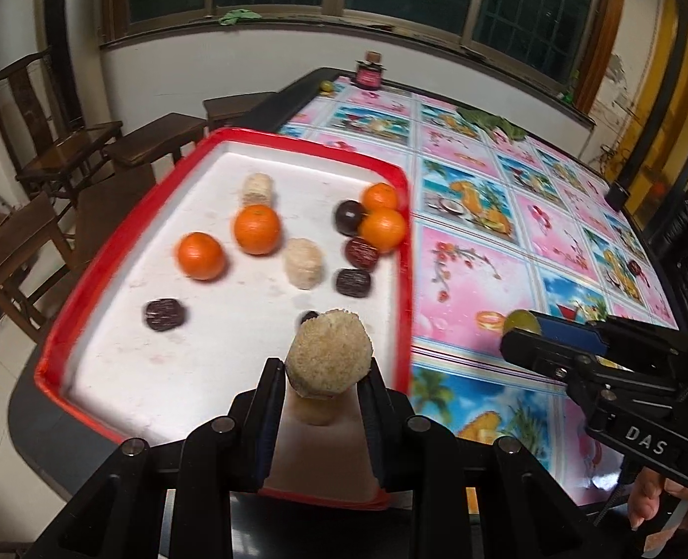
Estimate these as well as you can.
Need the closer of the surface at [444, 455] and the surface at [163, 104] to the camera.
The surface at [444, 455].
Let me know the depth of the surface at [261, 121]. Use centimetres. Roughly is fine.
40 cm.
How far is the surface at [355, 375] from me, looking through this camera (centimetres)? Roughly is fine.
10 cm.
Which has more distance from the camera: the surface at [411, 60] or the surface at [418, 188]?
The surface at [411, 60].
